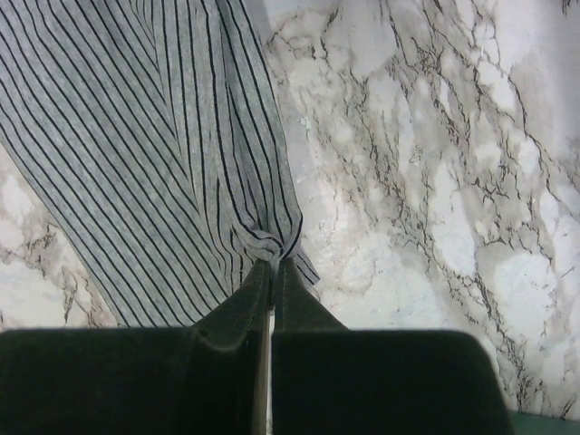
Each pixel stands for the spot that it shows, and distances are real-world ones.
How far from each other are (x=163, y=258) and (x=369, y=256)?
12.3cm

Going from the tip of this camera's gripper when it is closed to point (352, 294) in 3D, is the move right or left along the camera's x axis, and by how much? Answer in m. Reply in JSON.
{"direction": "right", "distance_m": 0.044}

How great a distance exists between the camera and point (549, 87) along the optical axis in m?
0.21

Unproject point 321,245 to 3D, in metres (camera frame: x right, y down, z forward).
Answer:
(0.017, 0.016, 0.216)

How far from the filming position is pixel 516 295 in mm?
235

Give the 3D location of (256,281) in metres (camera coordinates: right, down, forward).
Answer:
(-0.012, 0.020, 0.114)

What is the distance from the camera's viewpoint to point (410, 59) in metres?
0.20

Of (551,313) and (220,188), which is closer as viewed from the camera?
(220,188)

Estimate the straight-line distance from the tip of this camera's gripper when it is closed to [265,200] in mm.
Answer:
49

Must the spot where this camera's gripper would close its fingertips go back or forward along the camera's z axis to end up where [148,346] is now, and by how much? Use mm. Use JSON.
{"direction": "back", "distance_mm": 116}

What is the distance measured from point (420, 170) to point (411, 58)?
6.4cm

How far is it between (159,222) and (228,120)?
7.0 centimetres

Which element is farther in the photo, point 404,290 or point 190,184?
point 404,290

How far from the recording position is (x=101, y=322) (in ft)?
0.70

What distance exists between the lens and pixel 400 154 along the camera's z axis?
0.21 metres

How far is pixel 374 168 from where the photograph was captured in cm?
21.0

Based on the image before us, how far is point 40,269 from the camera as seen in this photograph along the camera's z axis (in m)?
0.20

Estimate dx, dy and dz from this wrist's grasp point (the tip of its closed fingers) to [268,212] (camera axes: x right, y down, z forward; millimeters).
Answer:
(-6, -23, 37)

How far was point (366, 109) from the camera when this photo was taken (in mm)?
203

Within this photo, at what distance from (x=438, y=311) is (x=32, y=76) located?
271mm

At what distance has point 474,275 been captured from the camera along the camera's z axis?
229 mm

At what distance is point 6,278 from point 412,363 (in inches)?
9.75

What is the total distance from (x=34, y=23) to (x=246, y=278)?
0.18 m

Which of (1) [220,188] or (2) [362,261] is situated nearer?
(1) [220,188]

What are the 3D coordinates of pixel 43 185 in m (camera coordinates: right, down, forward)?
(-0.137, -0.019, 0.194)
